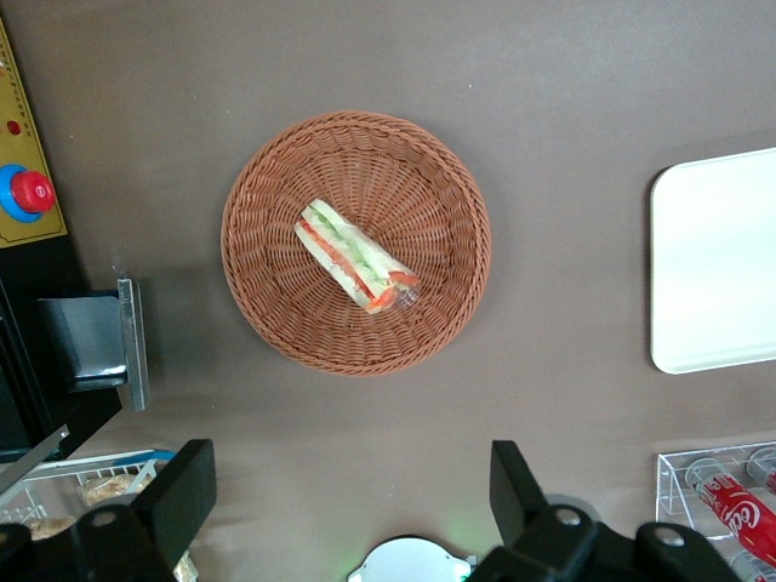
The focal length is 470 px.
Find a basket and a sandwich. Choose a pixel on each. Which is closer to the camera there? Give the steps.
Basket: at (261, 308), depth ≈ 54.5 cm
Sandwich: at (354, 257), depth ≈ 46.9 cm
Compare the depths: 46.9 < 54.5
Closer: sandwich
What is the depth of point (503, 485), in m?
0.13
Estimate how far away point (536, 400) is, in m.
0.63
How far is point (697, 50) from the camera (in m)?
0.49
